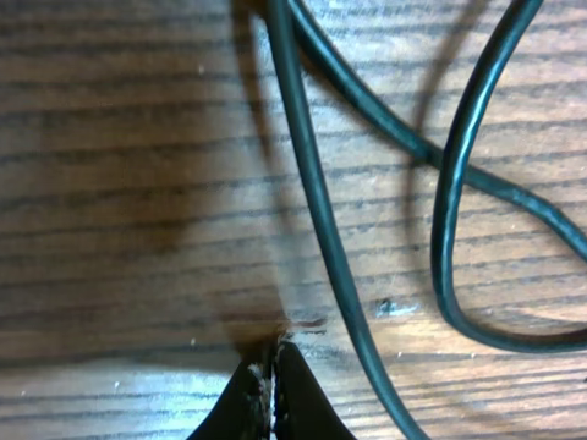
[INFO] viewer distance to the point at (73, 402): 87 millimeters
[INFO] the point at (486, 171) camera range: 96 millimeters
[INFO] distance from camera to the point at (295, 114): 76 millimeters
